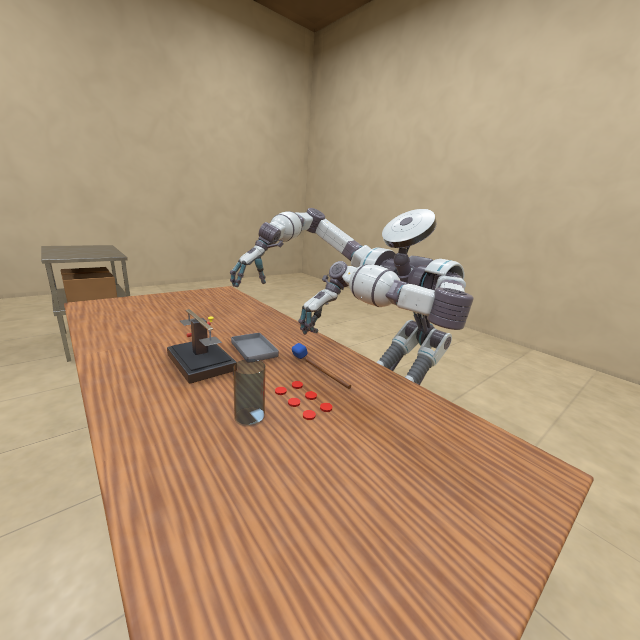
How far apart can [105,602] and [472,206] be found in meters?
4.607

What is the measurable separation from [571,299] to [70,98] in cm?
629.6

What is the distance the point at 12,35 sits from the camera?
11.138 ft

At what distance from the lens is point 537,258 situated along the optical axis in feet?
11.452

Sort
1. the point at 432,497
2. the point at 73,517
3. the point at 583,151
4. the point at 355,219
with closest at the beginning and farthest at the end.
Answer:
the point at 432,497 → the point at 73,517 → the point at 583,151 → the point at 355,219

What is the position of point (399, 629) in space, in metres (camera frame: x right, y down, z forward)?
(0.124, 0.482, 0.484)

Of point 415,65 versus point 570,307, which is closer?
point 570,307

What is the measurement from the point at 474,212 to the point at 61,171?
17.327ft

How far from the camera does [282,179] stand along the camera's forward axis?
5.948 meters

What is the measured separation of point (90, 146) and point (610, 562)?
608.0 cm

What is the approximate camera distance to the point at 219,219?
17.787 feet

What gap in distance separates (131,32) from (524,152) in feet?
16.586

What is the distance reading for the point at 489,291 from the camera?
12.931ft

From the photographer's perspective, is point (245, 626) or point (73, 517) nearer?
point (245, 626)

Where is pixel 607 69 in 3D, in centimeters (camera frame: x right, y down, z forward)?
(262.8, -228.9, 284.0)

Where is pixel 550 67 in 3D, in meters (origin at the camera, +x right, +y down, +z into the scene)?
(2.329, -2.552, 3.140)

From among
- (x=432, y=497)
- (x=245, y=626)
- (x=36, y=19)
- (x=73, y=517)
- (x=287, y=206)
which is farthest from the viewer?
(x=287, y=206)

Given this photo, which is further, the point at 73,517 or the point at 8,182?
the point at 8,182

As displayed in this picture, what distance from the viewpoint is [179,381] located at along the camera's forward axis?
3.575ft

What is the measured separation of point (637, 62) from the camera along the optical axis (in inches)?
106.14

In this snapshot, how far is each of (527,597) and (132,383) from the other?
3.791ft

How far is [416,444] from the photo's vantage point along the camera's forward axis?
87.8 cm

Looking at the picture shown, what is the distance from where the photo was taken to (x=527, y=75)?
10.800ft
